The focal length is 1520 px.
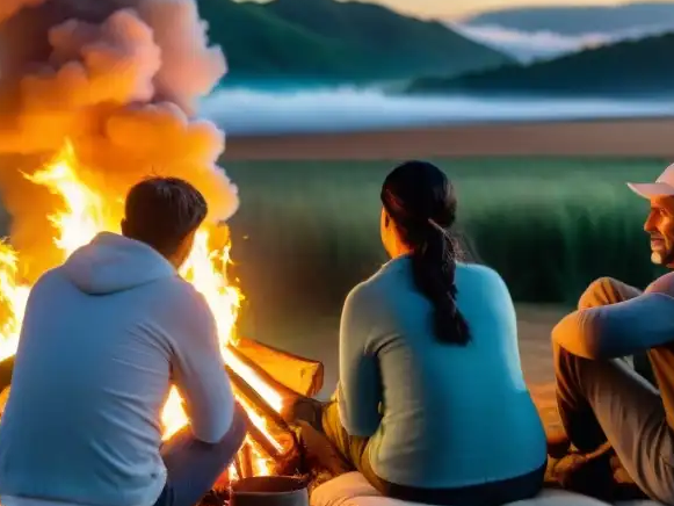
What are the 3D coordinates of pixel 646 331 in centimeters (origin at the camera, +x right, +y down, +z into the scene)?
(123, 31, 609)

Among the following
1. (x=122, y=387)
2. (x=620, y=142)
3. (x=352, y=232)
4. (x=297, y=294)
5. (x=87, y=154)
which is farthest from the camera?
(x=620, y=142)

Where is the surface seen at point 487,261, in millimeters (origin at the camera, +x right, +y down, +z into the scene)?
(2022, 116, 20484)

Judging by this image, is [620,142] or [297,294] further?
[620,142]

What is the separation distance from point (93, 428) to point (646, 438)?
2404 mm

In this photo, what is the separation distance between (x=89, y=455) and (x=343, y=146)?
2294 centimetres

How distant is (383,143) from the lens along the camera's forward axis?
92.8 feet

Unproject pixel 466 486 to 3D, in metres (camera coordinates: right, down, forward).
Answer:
(0.53, 0.96, 6.30)

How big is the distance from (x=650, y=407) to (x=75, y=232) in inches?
157

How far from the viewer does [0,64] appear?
972 cm

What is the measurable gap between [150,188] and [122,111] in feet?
12.5

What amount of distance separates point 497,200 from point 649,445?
1698 cm

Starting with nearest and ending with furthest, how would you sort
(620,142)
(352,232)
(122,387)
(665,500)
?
(122,387)
(665,500)
(352,232)
(620,142)

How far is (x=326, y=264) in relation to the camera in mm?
20385

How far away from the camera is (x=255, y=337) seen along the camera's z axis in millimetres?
14644

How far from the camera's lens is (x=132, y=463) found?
5.43m

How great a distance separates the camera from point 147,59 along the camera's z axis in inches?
369

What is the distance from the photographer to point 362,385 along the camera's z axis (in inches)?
248

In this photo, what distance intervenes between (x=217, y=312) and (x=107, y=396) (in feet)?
11.1

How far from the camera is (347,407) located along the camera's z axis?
20.9 feet

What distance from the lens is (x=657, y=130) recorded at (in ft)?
87.2

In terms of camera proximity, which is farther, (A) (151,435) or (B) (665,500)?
(B) (665,500)

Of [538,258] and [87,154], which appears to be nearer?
[87,154]
